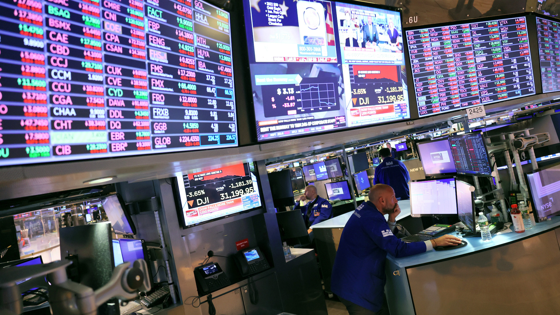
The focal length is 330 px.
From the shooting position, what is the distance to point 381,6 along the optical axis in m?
2.90

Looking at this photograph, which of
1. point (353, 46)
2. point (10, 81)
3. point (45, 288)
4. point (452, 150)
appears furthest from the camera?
point (452, 150)

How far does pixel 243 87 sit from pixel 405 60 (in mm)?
1805

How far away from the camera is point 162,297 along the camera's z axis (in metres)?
2.88

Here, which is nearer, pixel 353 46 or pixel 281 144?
pixel 281 144

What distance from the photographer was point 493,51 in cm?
345

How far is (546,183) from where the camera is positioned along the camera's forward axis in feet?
8.57

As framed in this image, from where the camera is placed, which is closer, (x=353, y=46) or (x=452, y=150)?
(x=353, y=46)

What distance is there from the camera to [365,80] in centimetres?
278

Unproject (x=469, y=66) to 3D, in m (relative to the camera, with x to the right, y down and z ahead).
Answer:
(1.95, -0.94, 3.38)

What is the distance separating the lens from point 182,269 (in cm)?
287

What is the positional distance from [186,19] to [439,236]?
262cm

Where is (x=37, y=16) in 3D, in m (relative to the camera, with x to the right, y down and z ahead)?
(-0.84, -0.49, 1.13)

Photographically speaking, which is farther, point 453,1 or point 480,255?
point 453,1

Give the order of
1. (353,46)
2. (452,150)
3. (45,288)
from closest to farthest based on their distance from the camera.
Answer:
(45,288), (353,46), (452,150)

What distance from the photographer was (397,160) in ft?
17.5

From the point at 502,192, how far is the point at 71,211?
5785mm

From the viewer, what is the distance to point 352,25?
271cm

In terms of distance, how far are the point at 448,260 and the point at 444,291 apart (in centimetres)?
22

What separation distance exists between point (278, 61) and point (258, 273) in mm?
2135

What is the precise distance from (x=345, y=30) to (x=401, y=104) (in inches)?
34.9

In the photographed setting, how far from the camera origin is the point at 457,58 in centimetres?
335

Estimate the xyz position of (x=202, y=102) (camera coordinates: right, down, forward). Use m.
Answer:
(-0.42, -0.30, 1.76)
